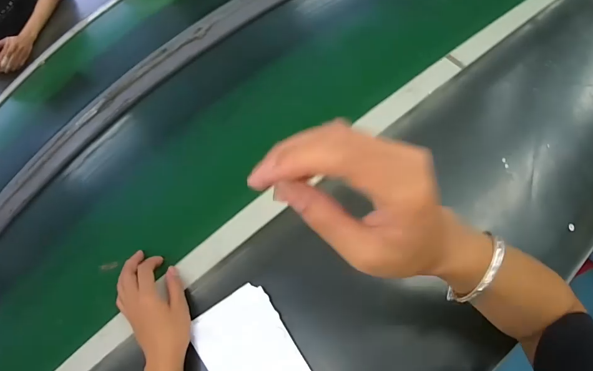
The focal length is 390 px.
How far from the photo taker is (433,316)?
373mm

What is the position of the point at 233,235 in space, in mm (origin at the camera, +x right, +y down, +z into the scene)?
(-75, 59, 450)

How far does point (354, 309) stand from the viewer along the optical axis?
1.268ft

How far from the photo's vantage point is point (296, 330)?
1.292 ft

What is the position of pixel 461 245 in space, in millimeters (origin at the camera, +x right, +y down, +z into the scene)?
(105, 37, 226)

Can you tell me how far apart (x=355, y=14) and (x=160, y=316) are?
0.523 m

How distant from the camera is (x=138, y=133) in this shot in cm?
57.4

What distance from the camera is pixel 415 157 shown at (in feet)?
0.572

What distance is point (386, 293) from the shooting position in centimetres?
38.6

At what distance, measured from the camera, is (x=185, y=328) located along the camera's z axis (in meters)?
0.388

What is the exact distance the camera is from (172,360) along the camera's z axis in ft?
1.176

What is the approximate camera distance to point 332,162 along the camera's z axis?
0.162m

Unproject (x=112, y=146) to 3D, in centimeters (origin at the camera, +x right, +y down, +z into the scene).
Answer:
(-29.9, -6.7, 57.5)
